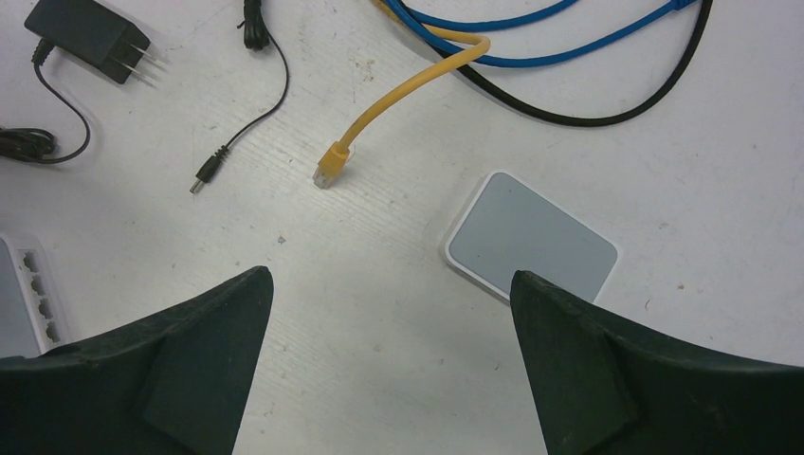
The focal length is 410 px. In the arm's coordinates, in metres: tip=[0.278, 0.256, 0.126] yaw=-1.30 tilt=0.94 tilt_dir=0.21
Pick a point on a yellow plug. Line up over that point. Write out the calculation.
Yellow plug: pixel (333, 160)
Where the gripper would land: (377, 266)
Gap right in the image: about -0.027 m
Gap up in the image: about 0.063 m
Image right, in the arm's axes = (cos(yaw), sin(yaw)) = (cos(-1.30), sin(-1.30)) = (0.267, -0.964)
Image up, in the arm's axes = (-sin(yaw), cos(yaw)) = (0.964, 0.267)
Move = gap right * image right + gap up * image up = -0.027 * (0.267, -0.964) + 0.063 * (0.964, 0.267) = (0.054, 0.043) m
Target = tip + move = (0.278, 0.256) + (0.054, 0.043) = (0.332, 0.299) m
Length of the move = sqrt(0.054^2 + 0.043^2) = 0.069 m
Already lined up (within 0.02 m)? 0.069 >= 0.02, so no
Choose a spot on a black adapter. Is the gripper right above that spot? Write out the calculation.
Black adapter: pixel (76, 24)
Where the gripper would land: (377, 266)
Gap right in the image: about -0.178 m
Gap up in the image: about 0.144 m
Image right, in the arm's axes = (cos(yaw), sin(yaw)) = (cos(-1.30), sin(-1.30)) = (0.267, -0.964)
Image up, in the arm's axes = (-sin(yaw), cos(yaw)) = (0.964, 0.267)
Move = gap right * image right + gap up * image up = -0.178 * (0.267, -0.964) + 0.144 * (0.964, 0.267) = (0.091, 0.210) m
Target = tip + move = (0.278, 0.256) + (0.091, 0.210) = (0.369, 0.466) m
Length of the move = sqrt(0.091^2 + 0.210^2) = 0.229 m
Lined up (within 0.02 m)? 0.229 >= 0.02, so no
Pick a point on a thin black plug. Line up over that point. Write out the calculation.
Thin black plug: pixel (210, 168)
Where the gripper would land: (377, 266)
Gap right in the image: about -0.106 m
Gap up in the image: about 0.063 m
Image right, in the arm's axes = (cos(yaw), sin(yaw)) = (cos(-1.30), sin(-1.30)) = (0.267, -0.964)
Image up, in the arm's axes = (-sin(yaw), cos(yaw)) = (0.964, 0.267)
Move = gap right * image right + gap up * image up = -0.106 * (0.267, -0.964) + 0.063 * (0.964, 0.267) = (0.032, 0.119) m
Target = tip + move = (0.278, 0.256) + (0.032, 0.119) = (0.310, 0.375) m
Length of the move = sqrt(0.032^2 + 0.119^2) = 0.123 m
Already lined up (within 0.02 m)? 0.123 >= 0.02, so no
